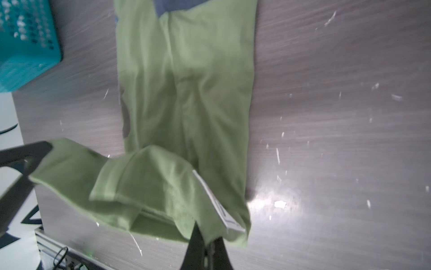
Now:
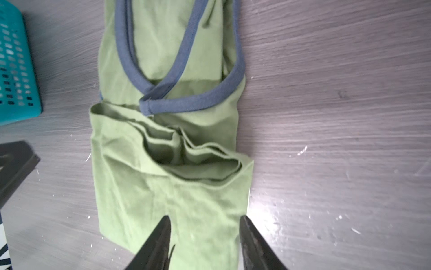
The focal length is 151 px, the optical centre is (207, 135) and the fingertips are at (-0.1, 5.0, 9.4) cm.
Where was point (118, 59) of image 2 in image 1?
out of view
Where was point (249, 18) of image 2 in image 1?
out of view
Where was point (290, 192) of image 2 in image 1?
[316, 71]
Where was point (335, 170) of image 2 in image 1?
[370, 30]
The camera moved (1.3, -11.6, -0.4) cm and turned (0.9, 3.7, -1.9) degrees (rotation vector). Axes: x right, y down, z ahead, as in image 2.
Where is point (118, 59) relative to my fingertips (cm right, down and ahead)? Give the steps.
Same point in image 1: out of view, so can't triangulate
Depth by eye ≈ 20.8 cm
Right of the camera ≈ -12.2 cm
Down from the camera ≈ -9.8 cm
From the fingertips = (right, down, depth) − fingertips = (-12.2, -9.8, 20.8) − (-0.1, 5.0, 9.4) = (-12.1, -14.8, 11.4) cm
Between the fingers? no
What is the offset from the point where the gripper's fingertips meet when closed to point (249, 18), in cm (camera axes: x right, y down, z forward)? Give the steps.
Same point in image 1: out of view, so can't triangulate
Depth by eye ≈ 16.2 cm
Right of the camera ≈ 4.5 cm
Down from the camera ≈ -11.8 cm
From the fingertips = (right, down, depth) − fingertips = (4.5, -11.8, 16.2) − (-0.1, 5.0, 9.4) = (4.6, -16.8, 6.8) cm
Between the fingers? no
